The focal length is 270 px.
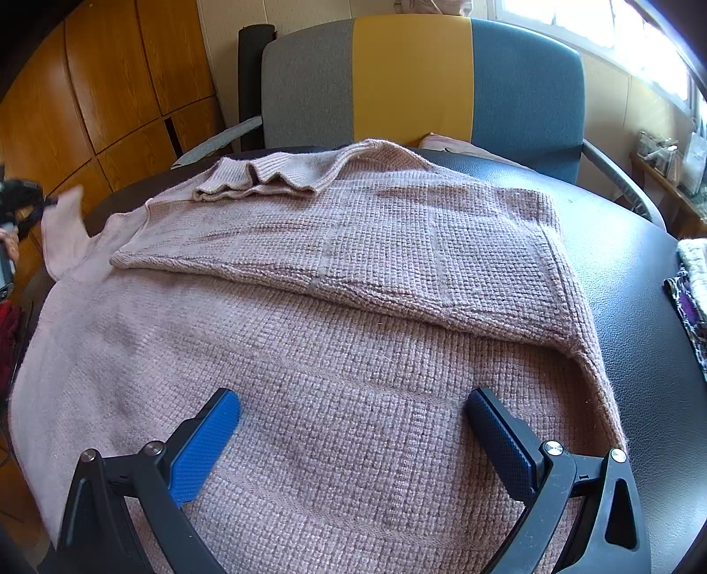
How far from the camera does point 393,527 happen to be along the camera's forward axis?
0.237 feet

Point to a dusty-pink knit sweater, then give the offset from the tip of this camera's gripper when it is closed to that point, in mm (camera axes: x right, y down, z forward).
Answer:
(354, 309), offset (0, -36, 2)

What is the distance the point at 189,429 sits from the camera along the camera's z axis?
72mm

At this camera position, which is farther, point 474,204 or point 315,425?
point 474,204

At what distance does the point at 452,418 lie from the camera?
0.318 ft

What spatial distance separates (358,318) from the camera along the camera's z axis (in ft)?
0.42

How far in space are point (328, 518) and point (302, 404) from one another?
48mm

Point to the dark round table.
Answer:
[628, 283]

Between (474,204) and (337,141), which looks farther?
(337,141)

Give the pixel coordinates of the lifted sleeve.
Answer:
(62, 234)

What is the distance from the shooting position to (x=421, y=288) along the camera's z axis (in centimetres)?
12.7

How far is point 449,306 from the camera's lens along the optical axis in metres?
0.12

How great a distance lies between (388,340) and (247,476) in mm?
85

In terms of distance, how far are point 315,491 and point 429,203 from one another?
0.18 metres

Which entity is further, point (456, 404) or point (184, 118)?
point (184, 118)

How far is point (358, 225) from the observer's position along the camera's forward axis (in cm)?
16.7

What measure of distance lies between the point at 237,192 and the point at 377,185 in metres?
0.13

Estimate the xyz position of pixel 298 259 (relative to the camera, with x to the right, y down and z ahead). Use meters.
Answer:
(-0.030, -0.027, 0.149)

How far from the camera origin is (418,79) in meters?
0.57

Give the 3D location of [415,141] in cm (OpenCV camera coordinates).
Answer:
(19.3, -51.5, 70.9)
